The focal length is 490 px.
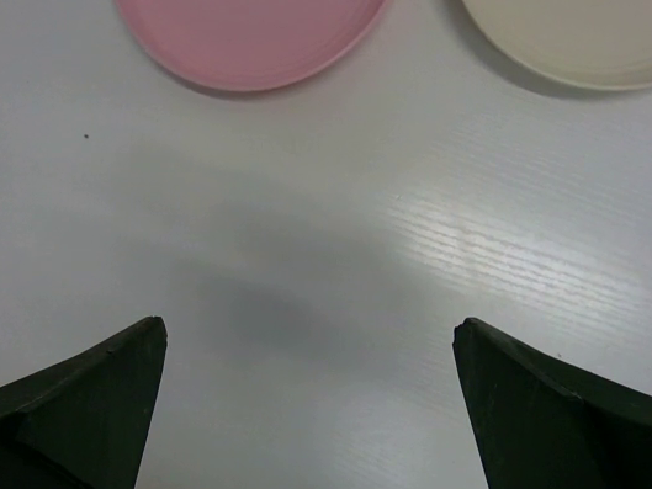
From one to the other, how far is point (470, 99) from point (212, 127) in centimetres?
17.2

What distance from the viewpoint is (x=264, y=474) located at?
1.079ft

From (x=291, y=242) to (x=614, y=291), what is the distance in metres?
0.207

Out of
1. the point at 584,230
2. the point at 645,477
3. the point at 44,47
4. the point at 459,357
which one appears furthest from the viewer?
the point at 44,47

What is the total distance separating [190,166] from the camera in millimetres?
337

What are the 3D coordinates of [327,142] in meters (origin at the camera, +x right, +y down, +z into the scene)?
(0.001, -0.068, 0.325)

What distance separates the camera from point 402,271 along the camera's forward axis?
12.53 inches

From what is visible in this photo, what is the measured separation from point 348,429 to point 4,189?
1.001 feet

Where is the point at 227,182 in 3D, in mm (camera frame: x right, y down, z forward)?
(-68, -42, 333)

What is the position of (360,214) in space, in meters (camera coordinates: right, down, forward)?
(0.023, -0.019, 0.322)

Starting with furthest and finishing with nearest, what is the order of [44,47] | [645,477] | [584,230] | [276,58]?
[44,47], [276,58], [584,230], [645,477]

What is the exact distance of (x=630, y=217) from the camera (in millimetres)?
302

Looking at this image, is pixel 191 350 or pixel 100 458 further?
pixel 191 350

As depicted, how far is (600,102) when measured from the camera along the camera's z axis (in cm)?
30.5

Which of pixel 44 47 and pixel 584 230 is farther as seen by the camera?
pixel 44 47

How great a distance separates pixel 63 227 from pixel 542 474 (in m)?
0.351

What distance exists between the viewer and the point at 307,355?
0.326m

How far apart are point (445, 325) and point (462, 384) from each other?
176 millimetres

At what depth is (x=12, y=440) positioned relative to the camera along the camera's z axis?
0.237ft

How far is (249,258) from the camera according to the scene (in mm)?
331

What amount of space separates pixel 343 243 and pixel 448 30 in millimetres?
153

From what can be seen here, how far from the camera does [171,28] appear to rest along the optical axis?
33.3 cm

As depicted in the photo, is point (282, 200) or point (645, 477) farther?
point (282, 200)
